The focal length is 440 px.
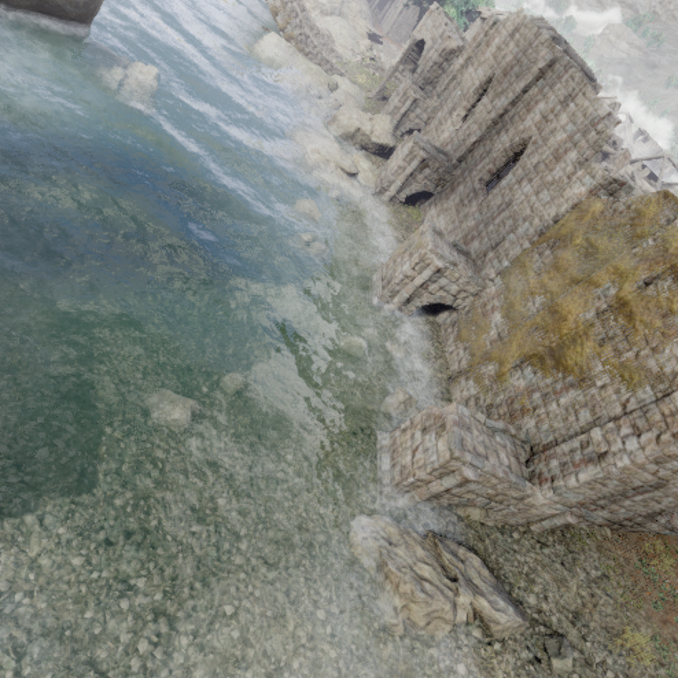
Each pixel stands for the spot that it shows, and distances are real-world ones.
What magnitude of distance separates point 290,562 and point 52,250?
37.3 ft

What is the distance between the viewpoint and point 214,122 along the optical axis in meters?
24.0

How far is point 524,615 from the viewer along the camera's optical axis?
465 inches

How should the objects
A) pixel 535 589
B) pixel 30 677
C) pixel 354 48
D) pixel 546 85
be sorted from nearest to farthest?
pixel 30 677
pixel 535 589
pixel 546 85
pixel 354 48

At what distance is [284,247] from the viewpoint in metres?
19.8

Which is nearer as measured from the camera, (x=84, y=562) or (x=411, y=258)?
(x=84, y=562)

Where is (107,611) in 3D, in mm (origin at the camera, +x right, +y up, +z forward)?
(-4456, -5262, 8103)

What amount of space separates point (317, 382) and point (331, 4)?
47.9 meters

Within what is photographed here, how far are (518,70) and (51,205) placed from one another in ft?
77.8

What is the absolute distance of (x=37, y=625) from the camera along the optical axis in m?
7.45

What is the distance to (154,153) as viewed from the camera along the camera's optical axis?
19.4m

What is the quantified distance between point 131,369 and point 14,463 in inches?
145

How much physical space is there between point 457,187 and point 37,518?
2373 centimetres

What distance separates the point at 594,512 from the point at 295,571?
9759mm

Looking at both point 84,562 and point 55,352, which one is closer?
point 84,562

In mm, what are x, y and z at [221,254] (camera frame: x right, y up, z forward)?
(-4607, 3248, 17512)

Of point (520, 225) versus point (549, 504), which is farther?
point (520, 225)

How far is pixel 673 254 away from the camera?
40.6 feet

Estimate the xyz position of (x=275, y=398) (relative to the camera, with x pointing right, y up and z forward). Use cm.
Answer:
(-204, -195, 1393)

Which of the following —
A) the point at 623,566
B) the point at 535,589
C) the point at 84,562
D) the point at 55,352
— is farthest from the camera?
the point at 623,566

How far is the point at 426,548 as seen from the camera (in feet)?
38.3

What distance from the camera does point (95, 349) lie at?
11874 millimetres

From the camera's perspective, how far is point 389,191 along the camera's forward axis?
2645cm
